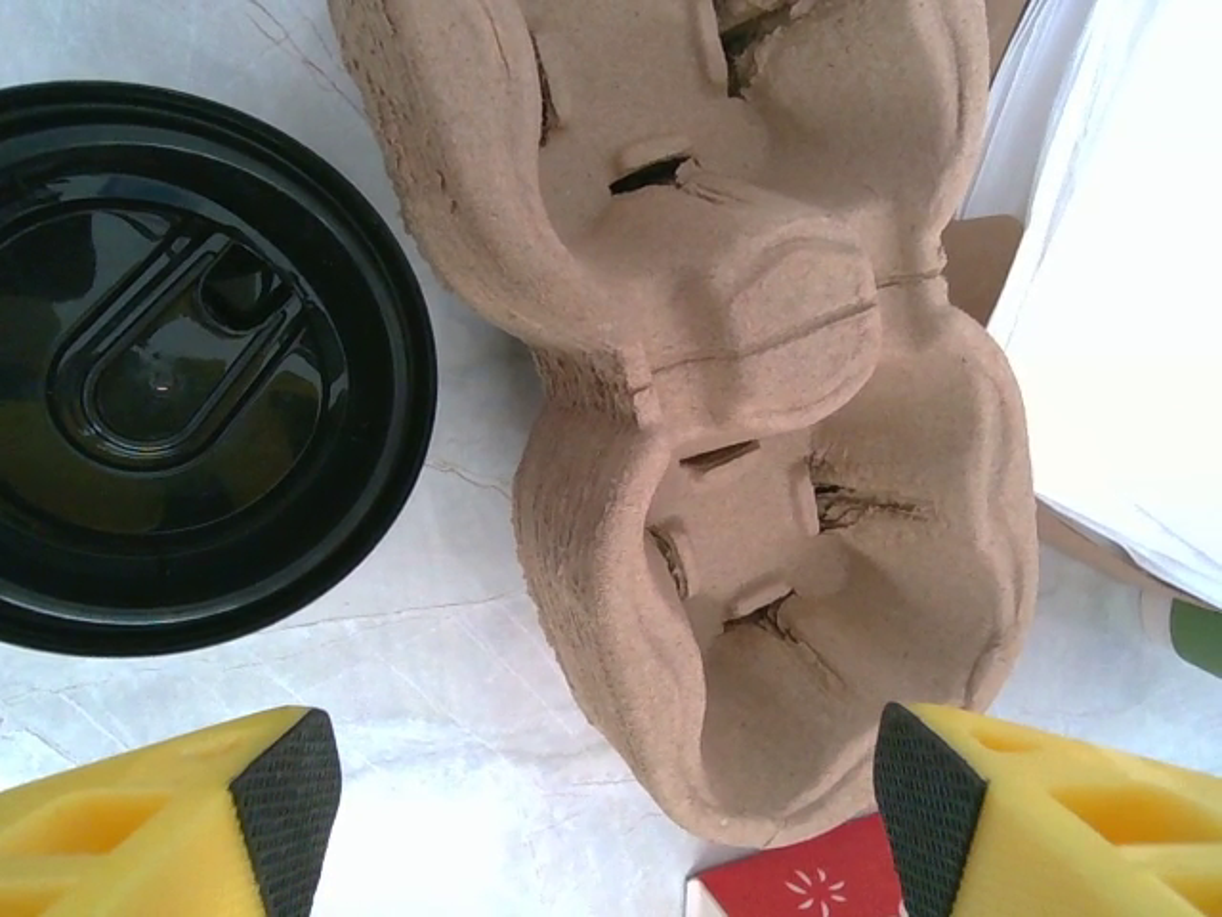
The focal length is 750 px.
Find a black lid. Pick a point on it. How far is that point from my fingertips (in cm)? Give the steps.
Where the fingertips would meet: at (606, 744), depth ≈ 9.3 cm
Black lid: at (218, 363), depth ≈ 13.8 cm
Ahead = object depth - fingertip depth = 13.8 - 9.3 = 4.5 cm
Right of the fingertips ≈ -7.1 cm
Down from the fingertips ≈ -5.3 cm
Straight-line distance = √(ahead² + right² + down²) = √(4.5² + (-7.1)² + (-5.3)²) = 9.9 cm
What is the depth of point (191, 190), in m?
0.12
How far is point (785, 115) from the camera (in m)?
0.15
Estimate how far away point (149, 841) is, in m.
0.06
